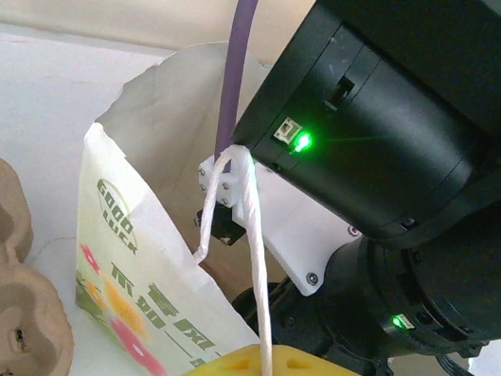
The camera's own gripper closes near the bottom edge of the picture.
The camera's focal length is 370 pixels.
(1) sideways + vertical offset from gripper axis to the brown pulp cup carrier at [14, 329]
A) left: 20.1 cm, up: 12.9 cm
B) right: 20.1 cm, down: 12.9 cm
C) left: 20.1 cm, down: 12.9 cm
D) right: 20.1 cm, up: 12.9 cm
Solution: C
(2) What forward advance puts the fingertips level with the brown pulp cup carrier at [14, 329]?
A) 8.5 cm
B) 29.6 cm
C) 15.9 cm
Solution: C
